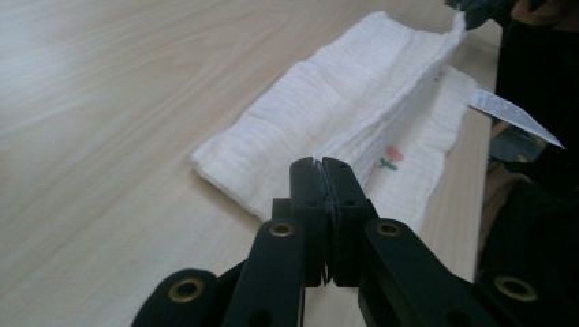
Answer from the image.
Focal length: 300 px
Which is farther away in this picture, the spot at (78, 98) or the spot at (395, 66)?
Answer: spot at (395, 66)
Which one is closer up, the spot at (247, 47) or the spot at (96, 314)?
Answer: spot at (96, 314)
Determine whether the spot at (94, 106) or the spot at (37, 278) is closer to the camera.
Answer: spot at (37, 278)
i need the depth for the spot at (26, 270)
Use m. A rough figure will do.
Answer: 0.13
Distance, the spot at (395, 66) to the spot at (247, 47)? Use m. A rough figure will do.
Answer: 0.14
